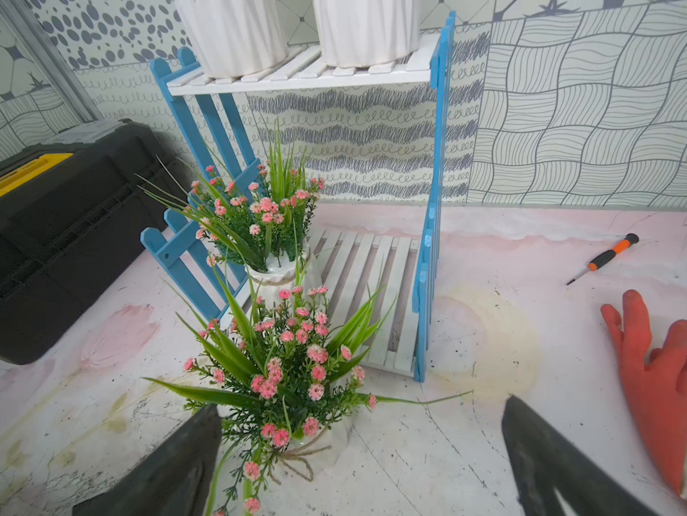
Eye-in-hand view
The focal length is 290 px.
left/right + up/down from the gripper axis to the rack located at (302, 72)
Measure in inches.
2 in left / 4 in up.
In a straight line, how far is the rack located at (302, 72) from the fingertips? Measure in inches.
10 in.
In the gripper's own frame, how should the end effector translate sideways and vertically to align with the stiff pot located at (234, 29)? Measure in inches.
4 in left / 5 in up.
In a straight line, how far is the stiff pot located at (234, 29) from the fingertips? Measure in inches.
12 in.
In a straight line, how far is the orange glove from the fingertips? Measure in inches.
14 in.
